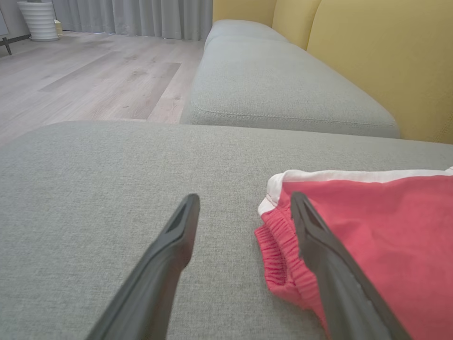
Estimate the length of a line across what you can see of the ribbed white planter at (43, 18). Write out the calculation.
Real size ≈ 27.9 cm
Edges: (26, 22), (54, 17)
Size in pixels = sqrt((54 - 26)^2 + (22 - 17)^2) = 28 px
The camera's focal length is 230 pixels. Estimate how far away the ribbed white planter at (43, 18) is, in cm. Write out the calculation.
Depth = focal length * real size / size in pixels = 230 * 27.9 / 28 = 229.2 cm
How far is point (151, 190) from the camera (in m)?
0.23
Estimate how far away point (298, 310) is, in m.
0.15
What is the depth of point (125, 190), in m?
0.23
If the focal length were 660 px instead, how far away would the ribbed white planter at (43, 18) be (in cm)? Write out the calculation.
Depth = focal length * real size / size in pixels = 660 * 27.9 / 28 = 657.6 cm
